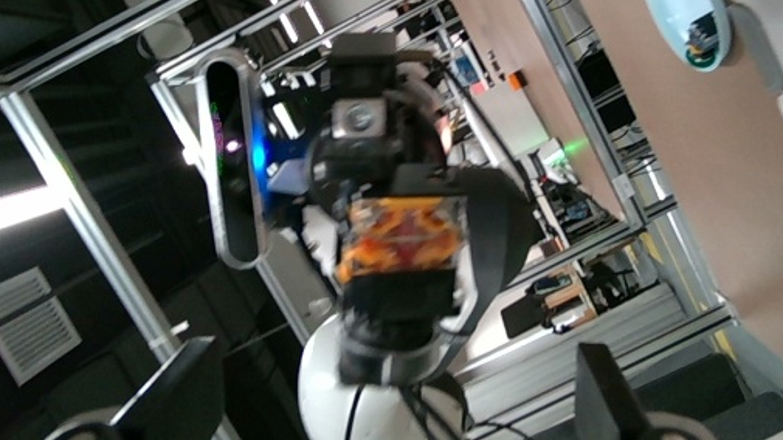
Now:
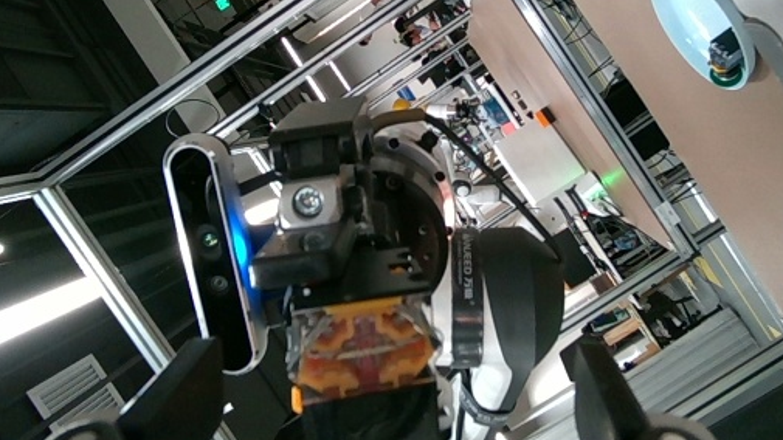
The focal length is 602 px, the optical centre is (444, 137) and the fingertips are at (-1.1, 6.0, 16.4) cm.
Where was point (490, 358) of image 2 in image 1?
[463, 280]
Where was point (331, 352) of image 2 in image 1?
[380, 235]
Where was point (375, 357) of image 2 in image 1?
[412, 243]
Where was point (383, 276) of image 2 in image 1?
[423, 182]
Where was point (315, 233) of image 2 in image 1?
[363, 143]
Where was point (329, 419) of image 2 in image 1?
[371, 287]
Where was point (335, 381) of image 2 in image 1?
[381, 258]
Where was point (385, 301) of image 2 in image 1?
[428, 200]
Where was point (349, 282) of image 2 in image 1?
[397, 184]
